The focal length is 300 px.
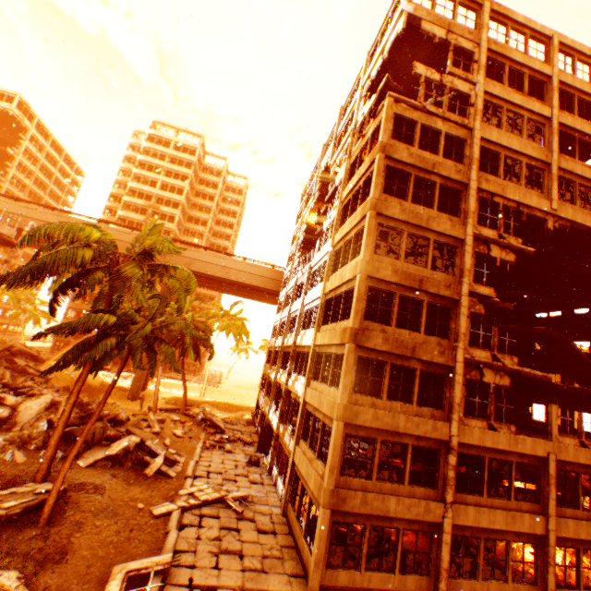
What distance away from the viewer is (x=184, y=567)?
10156 mm

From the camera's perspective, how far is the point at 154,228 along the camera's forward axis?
14.3m

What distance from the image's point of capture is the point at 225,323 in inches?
1721

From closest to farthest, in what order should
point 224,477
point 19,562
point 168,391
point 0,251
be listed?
point 19,562 < point 224,477 < point 168,391 < point 0,251

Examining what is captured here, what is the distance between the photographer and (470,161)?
49.2 feet

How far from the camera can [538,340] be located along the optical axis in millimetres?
19156

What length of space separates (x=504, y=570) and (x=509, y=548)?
81 centimetres

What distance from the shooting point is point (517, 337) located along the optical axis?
19719mm

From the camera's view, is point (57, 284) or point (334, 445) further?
point (57, 284)

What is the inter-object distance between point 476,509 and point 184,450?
57.9ft

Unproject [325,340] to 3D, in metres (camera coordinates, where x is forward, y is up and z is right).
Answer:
(14.91, -2.26, 1.51)

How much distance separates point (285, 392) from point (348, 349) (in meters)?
10.4

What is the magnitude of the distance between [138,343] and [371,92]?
22218 millimetres

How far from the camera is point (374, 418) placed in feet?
38.2

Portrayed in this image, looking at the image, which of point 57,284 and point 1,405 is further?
point 1,405

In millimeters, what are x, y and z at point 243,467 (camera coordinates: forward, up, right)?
(19656, -11456, -3471)

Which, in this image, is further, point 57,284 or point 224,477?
point 224,477

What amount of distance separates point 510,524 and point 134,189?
216 ft

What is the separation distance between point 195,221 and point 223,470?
190 ft

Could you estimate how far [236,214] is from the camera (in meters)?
69.9

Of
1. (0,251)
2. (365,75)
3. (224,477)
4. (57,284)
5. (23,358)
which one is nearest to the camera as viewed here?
(57,284)

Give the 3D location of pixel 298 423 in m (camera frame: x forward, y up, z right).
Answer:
(15.75, -6.82, 0.17)

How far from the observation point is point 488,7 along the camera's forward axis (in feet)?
56.7
